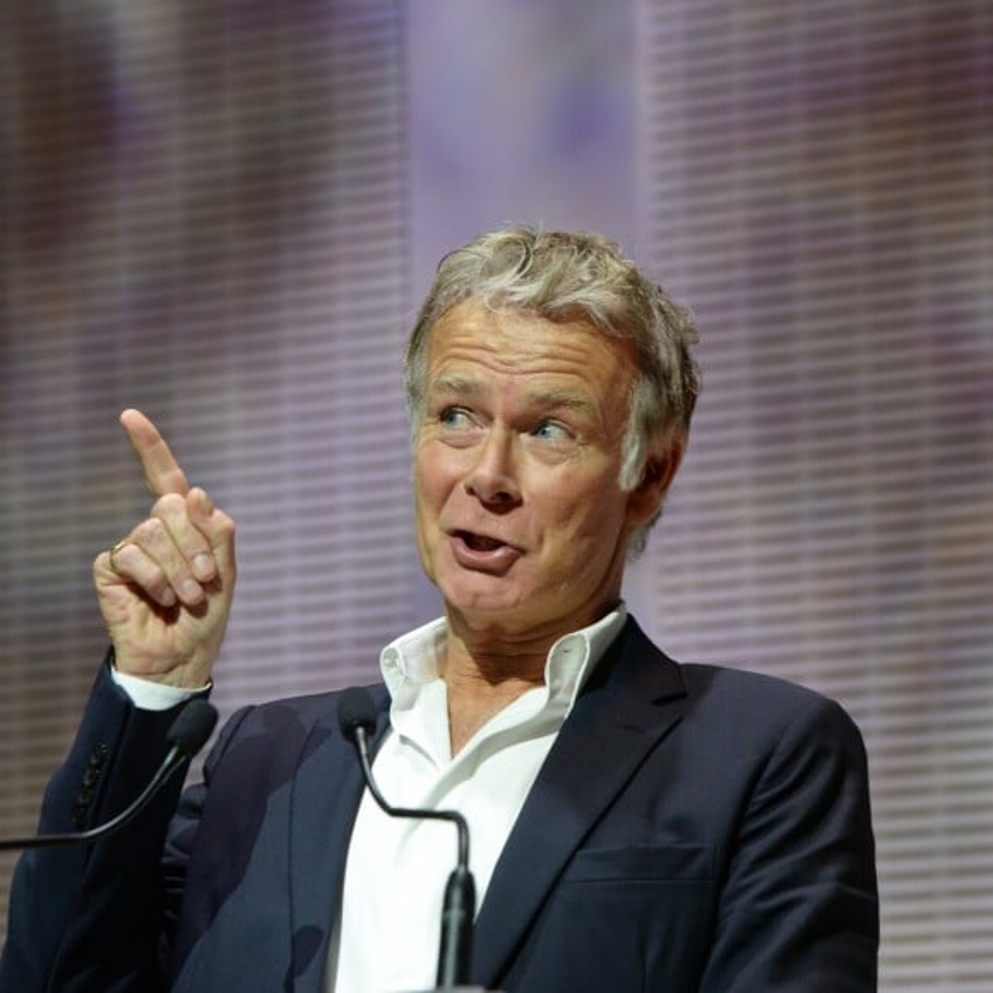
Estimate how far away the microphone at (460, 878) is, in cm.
385.2
